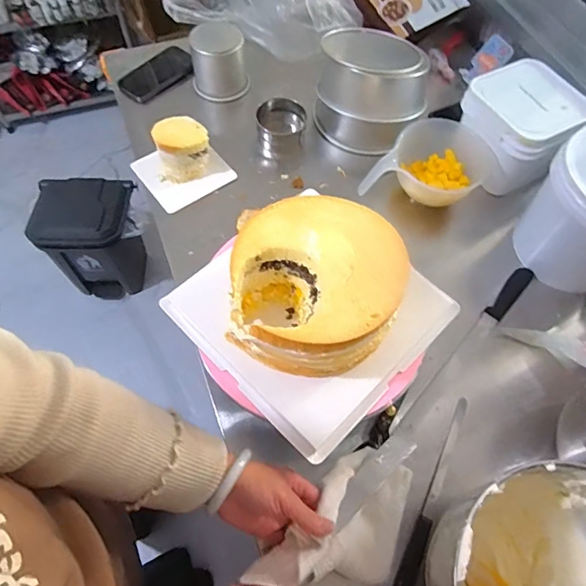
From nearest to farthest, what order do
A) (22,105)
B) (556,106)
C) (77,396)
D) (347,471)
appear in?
(77,396)
(347,471)
(556,106)
(22,105)

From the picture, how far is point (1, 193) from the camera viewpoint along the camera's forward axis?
1.732 m

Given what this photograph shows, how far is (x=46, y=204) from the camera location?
1.277m

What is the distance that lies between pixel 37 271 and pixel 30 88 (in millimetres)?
668

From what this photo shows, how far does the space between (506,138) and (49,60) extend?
5.171 feet

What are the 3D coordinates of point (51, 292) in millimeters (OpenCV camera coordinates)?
(-792, -1, 1561)

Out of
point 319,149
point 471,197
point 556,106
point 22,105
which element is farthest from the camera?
point 22,105

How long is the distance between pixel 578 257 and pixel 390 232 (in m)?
0.402

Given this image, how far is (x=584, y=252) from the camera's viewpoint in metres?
0.709

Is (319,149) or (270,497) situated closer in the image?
(270,497)

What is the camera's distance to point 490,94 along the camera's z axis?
0.758 meters

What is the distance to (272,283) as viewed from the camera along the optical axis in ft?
1.810

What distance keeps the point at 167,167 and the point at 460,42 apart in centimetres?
72.8

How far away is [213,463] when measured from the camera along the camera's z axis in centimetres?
46.7

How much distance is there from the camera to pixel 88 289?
1498 millimetres

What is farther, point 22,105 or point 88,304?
point 22,105

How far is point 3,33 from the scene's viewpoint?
60.07 inches

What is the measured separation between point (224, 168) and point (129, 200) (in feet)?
1.993

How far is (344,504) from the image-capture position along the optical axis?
0.529 metres

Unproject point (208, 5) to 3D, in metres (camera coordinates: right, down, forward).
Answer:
(-0.182, -0.620, 1.006)

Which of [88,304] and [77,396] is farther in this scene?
[88,304]

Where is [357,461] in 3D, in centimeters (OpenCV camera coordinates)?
(8.0, 21.0, 58.0)

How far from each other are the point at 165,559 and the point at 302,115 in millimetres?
1070
